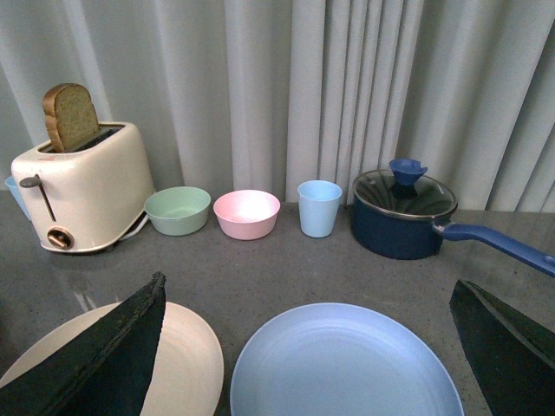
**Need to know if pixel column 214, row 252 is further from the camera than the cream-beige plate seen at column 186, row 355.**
yes

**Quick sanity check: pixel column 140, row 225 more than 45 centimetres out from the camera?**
yes

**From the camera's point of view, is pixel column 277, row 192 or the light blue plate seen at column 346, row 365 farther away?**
pixel column 277, row 192

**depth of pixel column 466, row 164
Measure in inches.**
27.1 inches

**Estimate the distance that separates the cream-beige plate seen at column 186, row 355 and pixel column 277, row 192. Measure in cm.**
42.2 centimetres

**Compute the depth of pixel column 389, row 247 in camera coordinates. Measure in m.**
0.556 metres

